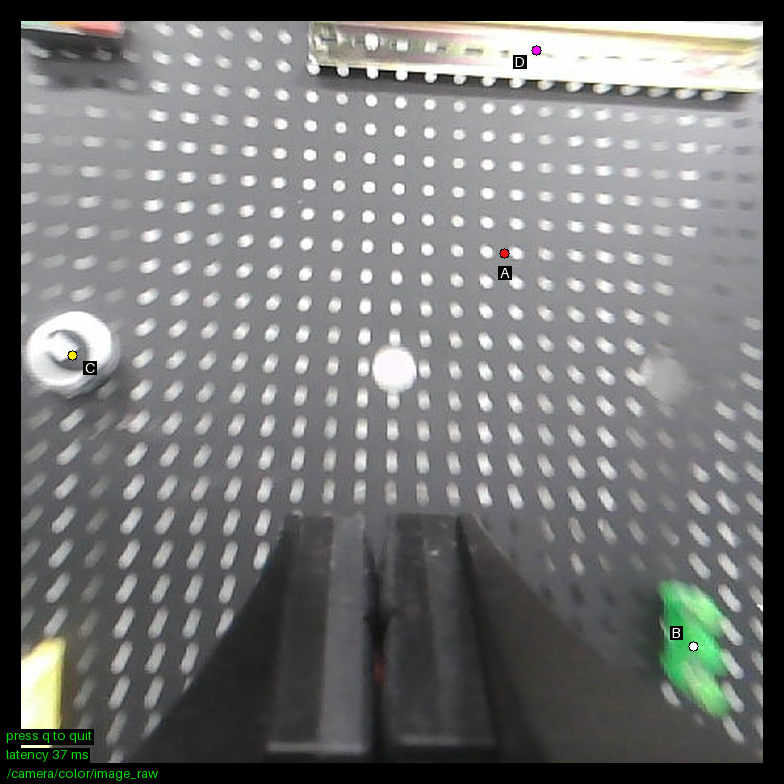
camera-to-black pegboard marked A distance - 408 millimeters
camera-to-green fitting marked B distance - 360 millimeters
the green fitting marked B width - 27 millimeters
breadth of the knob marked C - 43 millimeters
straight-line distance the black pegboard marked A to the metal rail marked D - 113 millimeters
